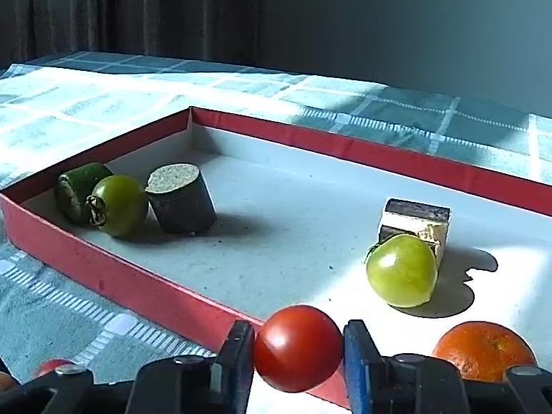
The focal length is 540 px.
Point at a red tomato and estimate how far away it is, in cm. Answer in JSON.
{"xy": [298, 349], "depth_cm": 13.3}
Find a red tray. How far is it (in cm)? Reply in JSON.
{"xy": [132, 284], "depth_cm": 22.9}
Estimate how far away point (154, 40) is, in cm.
109.3
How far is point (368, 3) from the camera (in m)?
1.170
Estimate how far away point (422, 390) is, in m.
0.083
